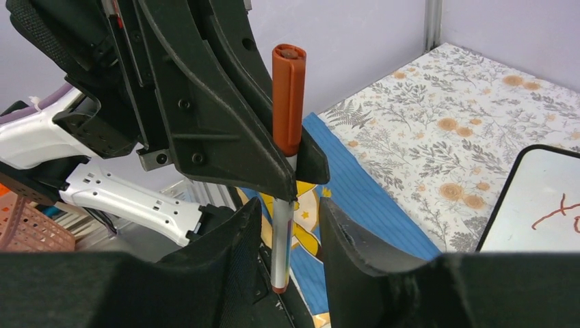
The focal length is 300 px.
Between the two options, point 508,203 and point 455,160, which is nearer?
point 508,203

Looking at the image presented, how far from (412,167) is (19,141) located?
2.039ft

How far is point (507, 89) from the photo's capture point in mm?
669

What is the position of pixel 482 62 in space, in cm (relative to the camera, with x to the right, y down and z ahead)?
(48.6, -26.9, 75.0)

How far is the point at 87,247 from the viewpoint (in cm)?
71.5

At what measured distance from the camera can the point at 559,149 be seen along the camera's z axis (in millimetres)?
336

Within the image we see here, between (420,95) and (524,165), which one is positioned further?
(420,95)

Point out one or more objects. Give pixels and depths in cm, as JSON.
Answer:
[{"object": "marker", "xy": [288, 96], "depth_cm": 10.7}, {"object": "cloth", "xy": [356, 184], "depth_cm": 60.4}, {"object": "whiteboard", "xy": [540, 198], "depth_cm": 35.5}]

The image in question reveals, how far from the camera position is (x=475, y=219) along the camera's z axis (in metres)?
0.505

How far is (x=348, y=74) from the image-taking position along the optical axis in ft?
2.710

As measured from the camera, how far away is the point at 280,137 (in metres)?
0.117

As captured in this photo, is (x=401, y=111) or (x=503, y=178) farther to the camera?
(x=401, y=111)

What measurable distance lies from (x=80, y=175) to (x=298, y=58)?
451 millimetres

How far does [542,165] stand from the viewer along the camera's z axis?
348 millimetres

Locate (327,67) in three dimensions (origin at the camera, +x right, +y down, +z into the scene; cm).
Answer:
(9.3, -26.4, 78.3)

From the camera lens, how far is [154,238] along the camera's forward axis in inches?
26.50

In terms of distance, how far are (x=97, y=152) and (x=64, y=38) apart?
0.125 metres

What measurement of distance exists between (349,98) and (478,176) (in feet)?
1.242
